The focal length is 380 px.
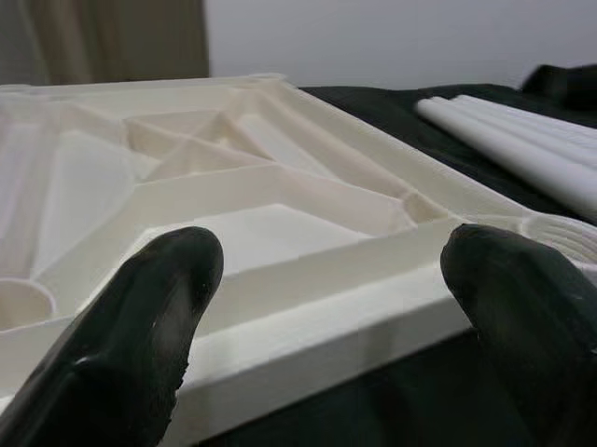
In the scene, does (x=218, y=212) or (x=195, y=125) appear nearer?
(x=218, y=212)

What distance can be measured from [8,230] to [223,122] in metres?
0.228

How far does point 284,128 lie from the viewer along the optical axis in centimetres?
40.1

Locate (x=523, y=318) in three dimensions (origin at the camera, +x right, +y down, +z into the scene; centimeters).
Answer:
(4.0, 1.8, 6.9)

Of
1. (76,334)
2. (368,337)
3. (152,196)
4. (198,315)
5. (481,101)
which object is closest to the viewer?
(76,334)

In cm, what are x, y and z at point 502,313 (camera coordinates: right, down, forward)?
(4.0, 1.9, 7.7)

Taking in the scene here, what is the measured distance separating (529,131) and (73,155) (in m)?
0.438

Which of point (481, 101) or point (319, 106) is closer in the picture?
point (319, 106)

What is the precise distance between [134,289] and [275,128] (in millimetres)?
362

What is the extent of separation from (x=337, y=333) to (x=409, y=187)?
15.8 centimetres

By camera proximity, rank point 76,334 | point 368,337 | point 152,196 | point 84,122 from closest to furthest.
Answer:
point 76,334, point 368,337, point 152,196, point 84,122

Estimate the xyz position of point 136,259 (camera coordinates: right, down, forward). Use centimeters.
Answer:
(-3.3, 0.7, 7.5)

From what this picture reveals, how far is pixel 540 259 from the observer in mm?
70

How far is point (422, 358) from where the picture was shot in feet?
0.519

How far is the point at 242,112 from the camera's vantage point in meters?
0.437

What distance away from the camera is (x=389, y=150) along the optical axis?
31.1 centimetres

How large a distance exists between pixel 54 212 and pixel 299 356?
0.591ft

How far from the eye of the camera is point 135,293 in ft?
0.214

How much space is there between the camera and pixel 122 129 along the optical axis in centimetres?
33.9

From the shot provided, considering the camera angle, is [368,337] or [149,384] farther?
[368,337]

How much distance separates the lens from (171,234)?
0.290 ft

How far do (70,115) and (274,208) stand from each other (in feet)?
0.813

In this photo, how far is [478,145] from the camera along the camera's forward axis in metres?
0.381
